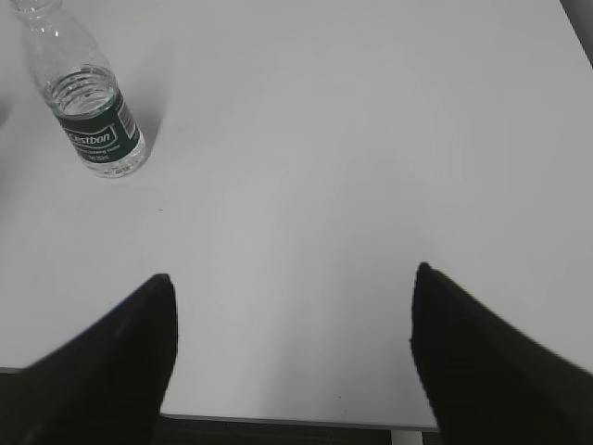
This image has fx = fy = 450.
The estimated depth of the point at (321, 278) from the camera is three hundred sixty-two millimetres.
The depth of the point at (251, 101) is four hundred eighty-two millimetres.
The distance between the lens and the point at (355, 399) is three hundred ten millimetres.
